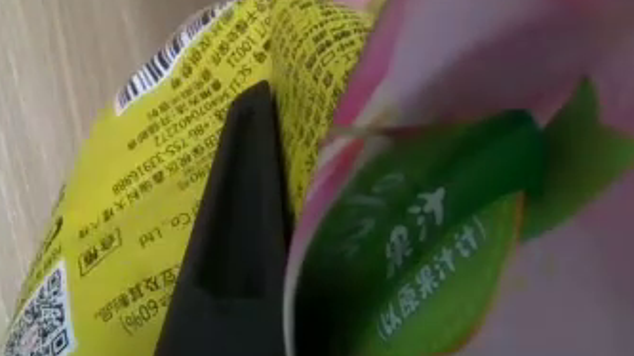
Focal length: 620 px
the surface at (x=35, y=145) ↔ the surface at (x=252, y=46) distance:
209 mm
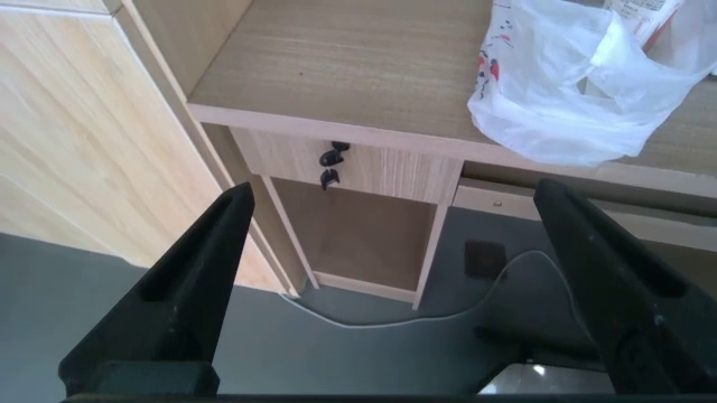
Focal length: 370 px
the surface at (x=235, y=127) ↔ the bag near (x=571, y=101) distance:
326 mm
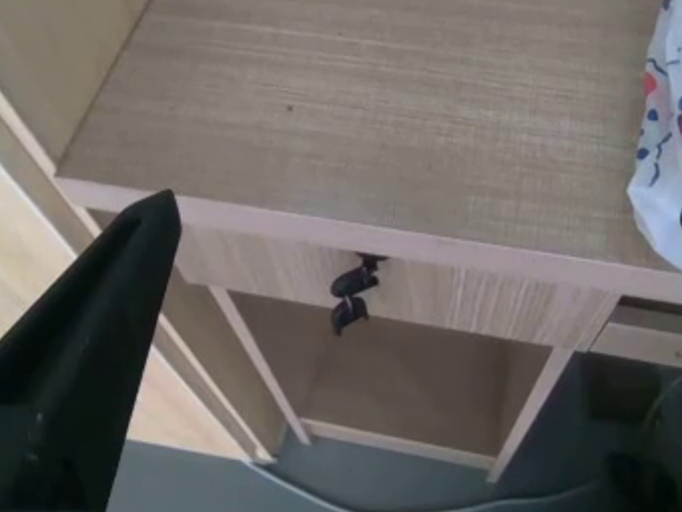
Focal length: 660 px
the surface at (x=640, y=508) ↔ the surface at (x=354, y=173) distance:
743 mm
